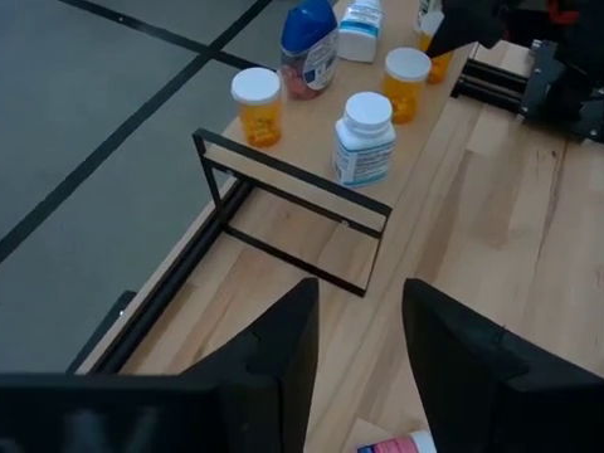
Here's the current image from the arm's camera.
Q: Can you tell me whether pixel <178, 252> or pixel <520, 103> is closer to the camera?
(1) pixel <520, 103>
(2) pixel <178, 252>
A: 2
Q: Can you tell me whether pixel <388, 272> or pixel <206, 63> is closer to the camera?
(1) pixel <388, 272>
(2) pixel <206, 63>
A: 1
Q: Can you tell me whether pixel <175, 334> or pixel <116, 130> is closer to the camera?
(1) pixel <116, 130>
(2) pixel <175, 334>
A: 2
